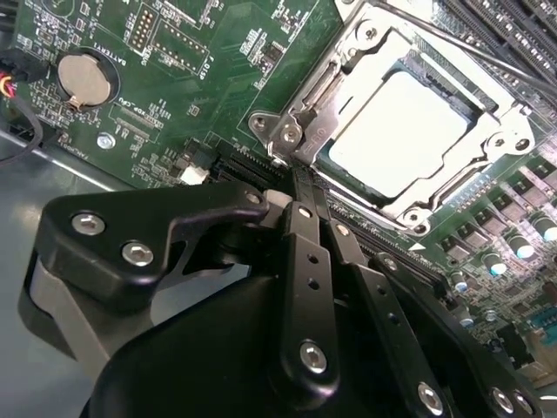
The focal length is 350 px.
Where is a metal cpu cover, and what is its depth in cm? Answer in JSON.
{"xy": [403, 143], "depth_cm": 13.7}
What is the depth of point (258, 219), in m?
0.11
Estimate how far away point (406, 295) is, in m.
0.10
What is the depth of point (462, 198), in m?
0.16
